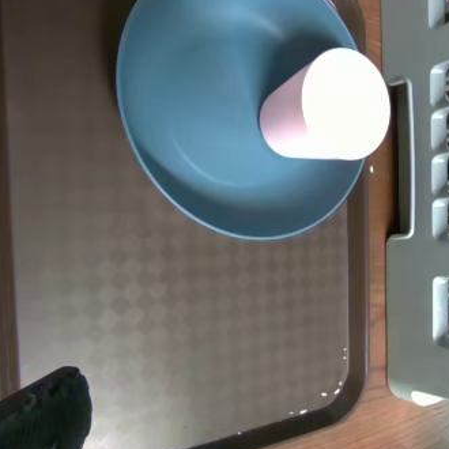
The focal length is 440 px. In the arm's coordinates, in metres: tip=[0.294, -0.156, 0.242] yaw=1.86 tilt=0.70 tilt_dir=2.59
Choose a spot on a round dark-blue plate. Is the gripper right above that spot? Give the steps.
Round dark-blue plate: at (219, 41)
Spot straight below the gripper: (91, 276)
Gap right in the picture ≈ 0.090 m
Gap up in the picture ≈ 0.180 m
Picture right, in the arm's axes = (cos(yaw), sin(yaw)) = (cos(1.86), sin(1.86)) = (-0.285, 0.958)
Picture up, in the arm's axes = (-sin(yaw), cos(yaw)) = (-0.958, -0.285)
Move = gap right × picture right + gap up × picture up = 0.090 × (-0.285, 0.958) + 0.180 × (-0.958, -0.285) = (-0.198, 0.035) m
New position = tip + move = (0.294, -0.156) + (-0.198, 0.035) = (0.096, -0.121) m
Distance to move = √((-0.198)² + 0.035²) = 0.201 m
Lined up (within 0.02 m)? 0.201 ≥ 0.02, so no
